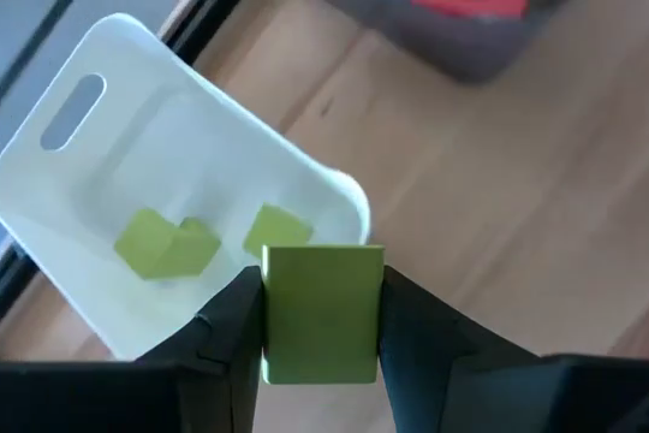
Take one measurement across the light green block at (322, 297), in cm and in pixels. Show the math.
Real span: about 3.4 cm
Edges: (322, 247), (322, 383)
Span in pixels = 383 - 247 = 136 px
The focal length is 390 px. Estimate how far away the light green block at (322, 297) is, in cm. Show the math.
Distance = focal length * real span / span in pixels = 390 * 3.4 / 136 = 9.8 cm
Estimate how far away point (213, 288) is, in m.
0.265
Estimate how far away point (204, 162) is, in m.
0.276
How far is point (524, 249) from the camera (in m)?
0.222
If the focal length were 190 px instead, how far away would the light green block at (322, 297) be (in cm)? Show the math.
Distance = focal length * real span / span in pixels = 190 * 3.4 / 136 = 4.8 cm
